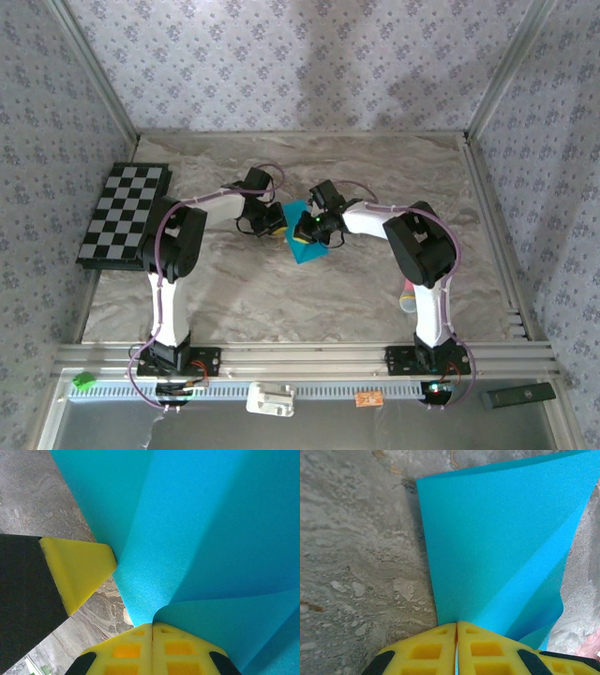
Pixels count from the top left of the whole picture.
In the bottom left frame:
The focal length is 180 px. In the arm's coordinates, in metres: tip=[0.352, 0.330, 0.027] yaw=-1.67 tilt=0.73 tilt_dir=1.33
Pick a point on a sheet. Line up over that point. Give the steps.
Sheet: at (187, 525)
Going straight down, the gripper lands at: (161, 624)
Offset right in the image ≈ 0.013 m
Offset up in the image ≈ 0.054 m
Image right, in the arm's axes = (cos(yaw), sin(yaw)) = (cos(-1.67), sin(-1.67)) = (-0.099, -0.995)
Image up, in the arm's axes = (-sin(yaw), cos(yaw)) = (0.995, -0.099)
Move = offset right × image right + offset up × image up = 0.013 × (-0.099, -0.995) + 0.054 × (0.995, -0.099) = (0.052, -0.018) m
Target = tip + move = (0.352, 0.330) + (0.052, -0.018) = (0.404, 0.312) m
Length of the move = √(0.052² + (-0.018)²) = 0.055 m
Lined up before moving (within 0.02 m)? 0.055 ≥ 0.02, so no
